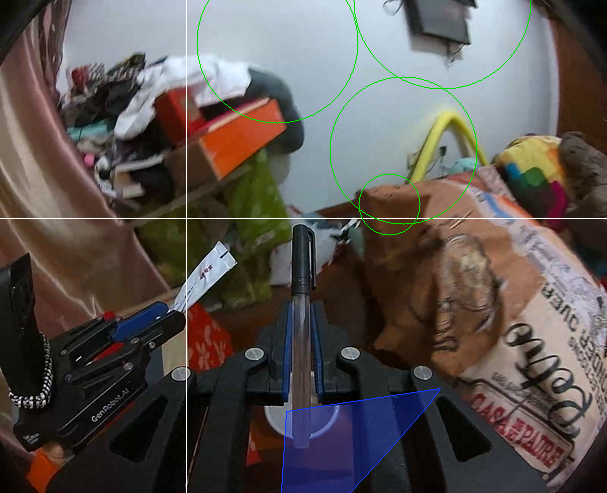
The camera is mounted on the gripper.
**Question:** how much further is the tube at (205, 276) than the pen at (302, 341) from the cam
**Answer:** 70 mm.

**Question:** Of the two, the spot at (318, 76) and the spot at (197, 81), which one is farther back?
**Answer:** The spot at (318, 76).

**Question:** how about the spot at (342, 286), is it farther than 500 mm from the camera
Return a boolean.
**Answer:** True

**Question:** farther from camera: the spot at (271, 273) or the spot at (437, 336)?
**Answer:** The spot at (271, 273).

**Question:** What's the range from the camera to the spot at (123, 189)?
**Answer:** 398 mm.

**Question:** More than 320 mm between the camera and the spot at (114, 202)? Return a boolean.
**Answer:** True

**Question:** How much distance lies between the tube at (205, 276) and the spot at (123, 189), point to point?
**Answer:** 399 mm.

